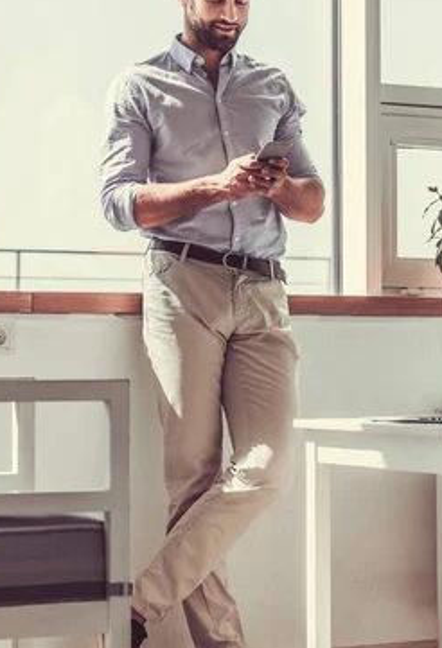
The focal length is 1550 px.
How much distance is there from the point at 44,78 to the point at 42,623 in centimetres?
165

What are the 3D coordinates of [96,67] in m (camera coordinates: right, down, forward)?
(-0.31, -0.63, 3.82)

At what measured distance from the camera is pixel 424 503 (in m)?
4.03

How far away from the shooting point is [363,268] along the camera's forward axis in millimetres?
4092

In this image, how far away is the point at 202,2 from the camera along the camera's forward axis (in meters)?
3.49

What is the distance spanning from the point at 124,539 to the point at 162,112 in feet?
3.97

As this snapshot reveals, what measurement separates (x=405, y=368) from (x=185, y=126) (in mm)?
920

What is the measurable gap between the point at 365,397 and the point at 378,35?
38.3 inches

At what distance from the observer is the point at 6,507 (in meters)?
2.58

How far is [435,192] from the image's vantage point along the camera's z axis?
4.22 metres

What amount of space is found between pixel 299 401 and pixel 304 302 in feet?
0.80

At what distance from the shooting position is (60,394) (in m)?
2.58

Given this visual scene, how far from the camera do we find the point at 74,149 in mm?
3785

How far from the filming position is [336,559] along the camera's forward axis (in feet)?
12.8

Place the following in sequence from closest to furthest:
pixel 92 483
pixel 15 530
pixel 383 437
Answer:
pixel 15 530 → pixel 383 437 → pixel 92 483

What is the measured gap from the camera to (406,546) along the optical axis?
4.01 m

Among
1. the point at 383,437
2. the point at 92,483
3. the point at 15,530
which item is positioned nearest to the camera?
the point at 15,530

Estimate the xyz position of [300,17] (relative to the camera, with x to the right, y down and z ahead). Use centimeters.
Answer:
(21, -82, 412)

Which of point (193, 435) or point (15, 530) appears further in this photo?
point (193, 435)

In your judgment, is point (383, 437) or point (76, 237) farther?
point (76, 237)

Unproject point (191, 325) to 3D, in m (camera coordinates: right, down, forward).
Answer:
(-0.07, 0.00, 3.43)

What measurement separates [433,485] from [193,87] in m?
1.25

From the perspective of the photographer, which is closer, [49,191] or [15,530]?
[15,530]
